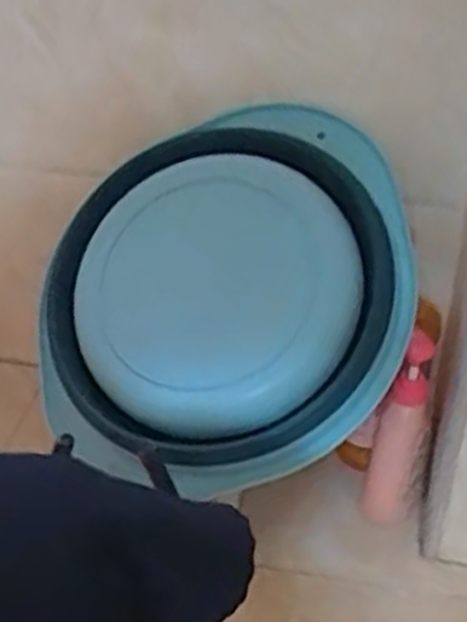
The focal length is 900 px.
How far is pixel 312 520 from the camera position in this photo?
992 mm

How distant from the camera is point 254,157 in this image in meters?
0.89

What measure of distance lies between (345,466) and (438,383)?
21.8 centimetres

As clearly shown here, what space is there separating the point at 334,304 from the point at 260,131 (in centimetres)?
19.5

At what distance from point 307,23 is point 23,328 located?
0.52m

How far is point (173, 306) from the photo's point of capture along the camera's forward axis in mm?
877

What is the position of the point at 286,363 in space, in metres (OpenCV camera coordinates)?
(0.049, 0.051, 0.849)

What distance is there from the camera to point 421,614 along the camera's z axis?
0.87 metres

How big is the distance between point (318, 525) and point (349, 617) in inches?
5.27

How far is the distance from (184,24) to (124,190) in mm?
170

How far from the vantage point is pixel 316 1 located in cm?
90.0

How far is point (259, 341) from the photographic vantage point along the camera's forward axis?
861 millimetres

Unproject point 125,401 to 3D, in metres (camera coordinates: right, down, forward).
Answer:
(-0.102, 0.085, 0.837)

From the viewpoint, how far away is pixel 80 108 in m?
0.98

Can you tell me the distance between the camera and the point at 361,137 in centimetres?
90.8

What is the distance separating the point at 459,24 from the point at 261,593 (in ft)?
1.88

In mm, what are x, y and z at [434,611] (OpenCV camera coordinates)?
(200, 299, 873)

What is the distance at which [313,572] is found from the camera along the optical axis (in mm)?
920
